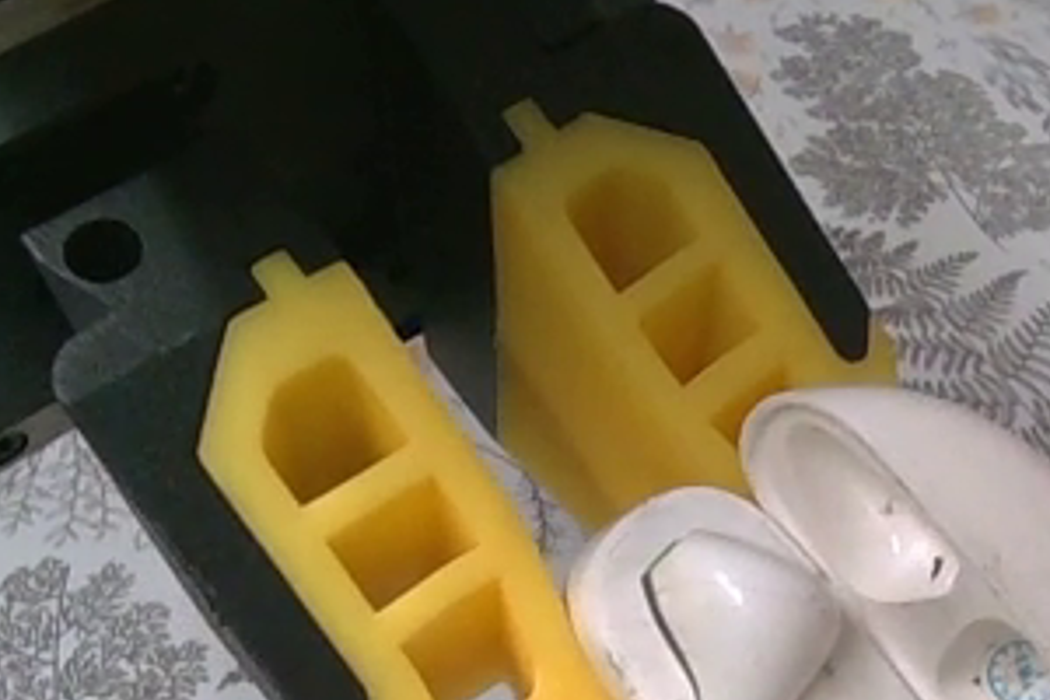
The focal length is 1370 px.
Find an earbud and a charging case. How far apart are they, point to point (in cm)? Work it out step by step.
Earbud: pixel (750, 621), depth ≈ 11.5 cm
Charging case: pixel (985, 698), depth ≈ 11.8 cm
Gap in the image plane ≈ 2.2 cm
Depth gap = 11.8 − 11.5 = 0.3 cm
Straight-line distance = √(gap in the image plane² + depth gap²) = √(2.2² + 0.3²) = 2.2 cm
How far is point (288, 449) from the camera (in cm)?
11.7
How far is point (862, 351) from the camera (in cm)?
13.3
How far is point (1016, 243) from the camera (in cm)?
48.4
